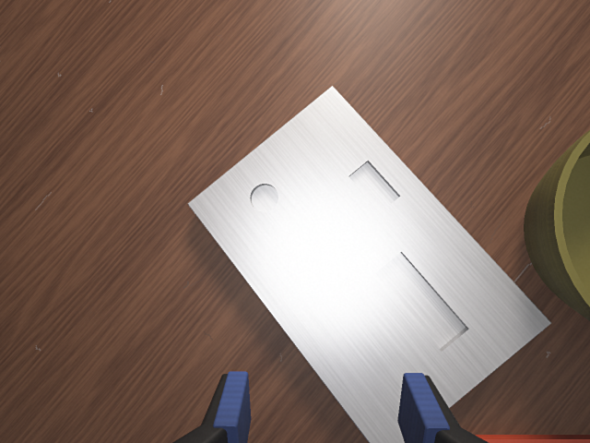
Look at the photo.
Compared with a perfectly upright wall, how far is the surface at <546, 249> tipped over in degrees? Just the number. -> 13
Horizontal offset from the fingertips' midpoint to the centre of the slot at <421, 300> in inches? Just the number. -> 2.3
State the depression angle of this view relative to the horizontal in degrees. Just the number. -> 81
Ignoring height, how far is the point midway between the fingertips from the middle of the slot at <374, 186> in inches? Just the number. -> 3.8
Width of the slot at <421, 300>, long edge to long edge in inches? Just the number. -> 0.7
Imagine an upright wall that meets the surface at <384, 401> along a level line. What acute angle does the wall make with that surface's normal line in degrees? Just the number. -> 0
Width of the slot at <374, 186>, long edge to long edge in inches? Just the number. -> 0.5
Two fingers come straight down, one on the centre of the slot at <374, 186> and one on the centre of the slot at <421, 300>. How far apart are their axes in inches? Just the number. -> 2.4
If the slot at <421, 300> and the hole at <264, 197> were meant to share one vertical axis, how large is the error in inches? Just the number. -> 3.8
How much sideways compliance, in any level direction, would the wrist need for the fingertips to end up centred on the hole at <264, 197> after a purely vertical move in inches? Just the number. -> 3.7
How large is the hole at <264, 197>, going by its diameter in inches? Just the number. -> 0.6
